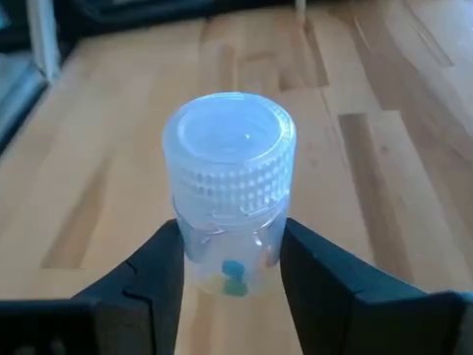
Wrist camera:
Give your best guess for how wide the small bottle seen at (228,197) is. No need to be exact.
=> 3 centimeters.
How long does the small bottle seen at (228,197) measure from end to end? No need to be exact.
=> 6 centimeters.
